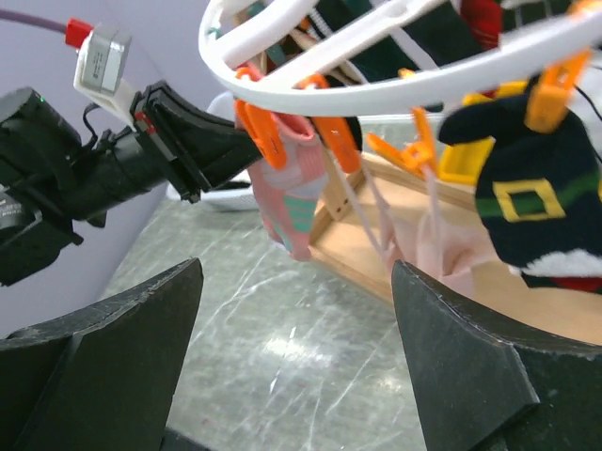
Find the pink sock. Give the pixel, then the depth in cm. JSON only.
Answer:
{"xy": [287, 201], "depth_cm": 42.5}

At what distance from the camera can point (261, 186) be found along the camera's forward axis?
40.6 cm

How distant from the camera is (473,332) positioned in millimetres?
76

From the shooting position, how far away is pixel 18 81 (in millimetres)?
710

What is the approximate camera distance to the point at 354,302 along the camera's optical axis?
0.613 m

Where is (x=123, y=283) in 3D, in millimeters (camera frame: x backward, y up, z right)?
(-844, -137, -425)

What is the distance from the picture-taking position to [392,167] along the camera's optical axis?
0.690m

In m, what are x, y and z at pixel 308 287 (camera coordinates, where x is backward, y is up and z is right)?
(-0.660, -0.115, 0.001)

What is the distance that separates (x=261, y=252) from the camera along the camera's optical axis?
0.746m

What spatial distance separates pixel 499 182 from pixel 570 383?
0.230 meters

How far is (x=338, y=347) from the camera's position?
0.580 metres

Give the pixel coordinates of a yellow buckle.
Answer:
[527, 201]

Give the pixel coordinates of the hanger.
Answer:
[395,80]

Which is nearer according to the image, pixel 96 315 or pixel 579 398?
pixel 579 398

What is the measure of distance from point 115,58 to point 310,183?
0.736ft

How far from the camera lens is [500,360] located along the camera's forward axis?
0.063 m

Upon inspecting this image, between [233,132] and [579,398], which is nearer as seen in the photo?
[579,398]

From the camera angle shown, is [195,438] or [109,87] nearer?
[109,87]

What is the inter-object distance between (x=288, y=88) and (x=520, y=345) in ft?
0.575

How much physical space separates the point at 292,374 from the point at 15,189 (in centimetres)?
44.3
